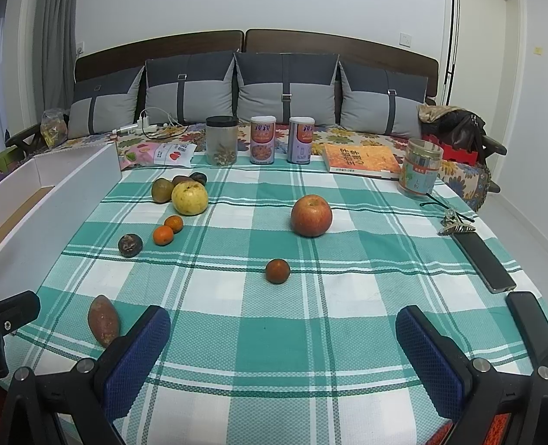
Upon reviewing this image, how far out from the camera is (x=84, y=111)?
1271 mm

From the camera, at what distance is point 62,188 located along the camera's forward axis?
36.0 centimetres

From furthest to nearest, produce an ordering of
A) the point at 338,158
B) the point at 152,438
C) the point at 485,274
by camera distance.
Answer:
the point at 338,158, the point at 485,274, the point at 152,438

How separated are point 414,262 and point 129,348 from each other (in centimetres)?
40.8

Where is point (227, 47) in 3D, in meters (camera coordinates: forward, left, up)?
(1.349, 0.288, 1.055)

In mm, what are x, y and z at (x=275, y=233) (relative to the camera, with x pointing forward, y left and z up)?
(432, -3, -18)

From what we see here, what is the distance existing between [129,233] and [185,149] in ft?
1.233

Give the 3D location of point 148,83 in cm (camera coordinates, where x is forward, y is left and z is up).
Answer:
(132.1, 75.5, 83.6)

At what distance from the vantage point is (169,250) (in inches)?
15.19

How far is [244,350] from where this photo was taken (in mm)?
256

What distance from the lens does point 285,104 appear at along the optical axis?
1.343m

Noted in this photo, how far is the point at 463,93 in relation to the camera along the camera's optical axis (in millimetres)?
1624

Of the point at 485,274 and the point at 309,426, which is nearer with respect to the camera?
the point at 309,426

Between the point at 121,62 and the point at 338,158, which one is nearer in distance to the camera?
the point at 338,158

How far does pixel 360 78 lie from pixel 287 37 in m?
0.495

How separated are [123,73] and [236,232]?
1.578 m

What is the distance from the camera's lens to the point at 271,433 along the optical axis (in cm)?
18.1

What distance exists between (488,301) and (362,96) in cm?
133.9

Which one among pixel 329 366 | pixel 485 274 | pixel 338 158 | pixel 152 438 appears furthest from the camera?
pixel 338 158

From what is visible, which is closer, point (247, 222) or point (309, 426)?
point (309, 426)

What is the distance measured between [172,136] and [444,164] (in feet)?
4.328

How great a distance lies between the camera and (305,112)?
137.4cm

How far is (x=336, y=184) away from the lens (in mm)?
603
